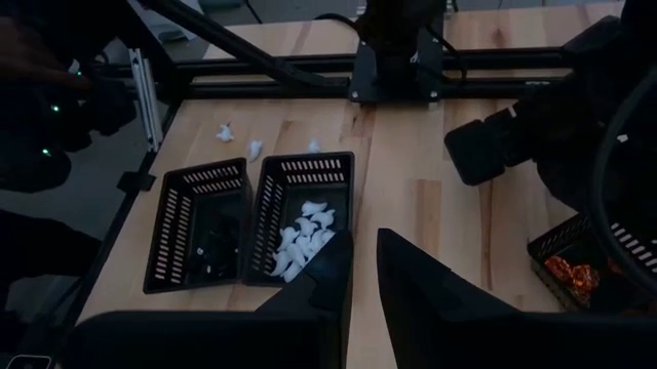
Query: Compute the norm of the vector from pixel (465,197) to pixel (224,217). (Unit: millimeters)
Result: 304 mm.
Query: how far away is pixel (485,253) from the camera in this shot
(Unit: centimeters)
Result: 35.9 cm.
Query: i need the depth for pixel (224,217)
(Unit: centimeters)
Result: 44.0 cm.
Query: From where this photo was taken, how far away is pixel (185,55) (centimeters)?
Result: 58.5 cm.
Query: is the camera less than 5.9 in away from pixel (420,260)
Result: Yep.
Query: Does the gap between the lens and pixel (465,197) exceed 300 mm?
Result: Yep.
